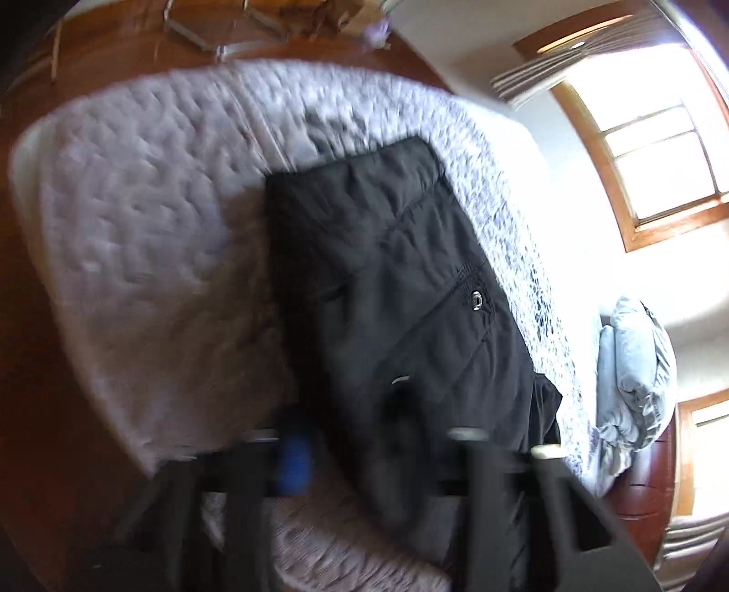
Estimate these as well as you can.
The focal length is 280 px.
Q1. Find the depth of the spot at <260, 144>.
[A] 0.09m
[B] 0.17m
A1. B

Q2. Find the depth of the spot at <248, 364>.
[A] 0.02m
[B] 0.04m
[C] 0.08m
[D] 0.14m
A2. D

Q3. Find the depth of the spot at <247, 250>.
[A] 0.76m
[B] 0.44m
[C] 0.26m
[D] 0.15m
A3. D

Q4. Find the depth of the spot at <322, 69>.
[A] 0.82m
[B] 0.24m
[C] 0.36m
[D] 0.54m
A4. B

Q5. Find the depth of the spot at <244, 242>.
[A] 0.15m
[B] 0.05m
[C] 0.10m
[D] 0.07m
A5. A

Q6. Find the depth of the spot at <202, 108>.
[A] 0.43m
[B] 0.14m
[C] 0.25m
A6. B

